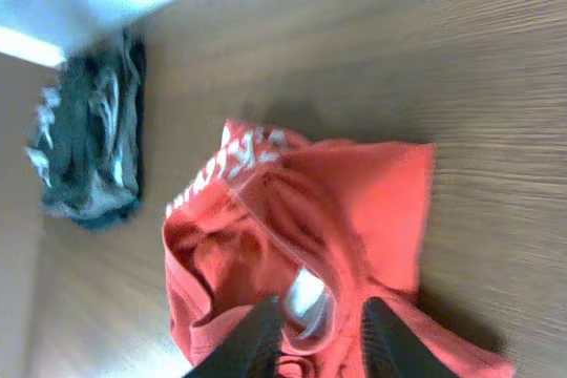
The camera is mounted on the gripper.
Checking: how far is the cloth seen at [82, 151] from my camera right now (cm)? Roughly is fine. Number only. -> 47
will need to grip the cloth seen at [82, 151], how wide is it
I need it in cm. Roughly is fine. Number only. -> 16
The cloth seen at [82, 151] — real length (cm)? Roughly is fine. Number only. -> 27
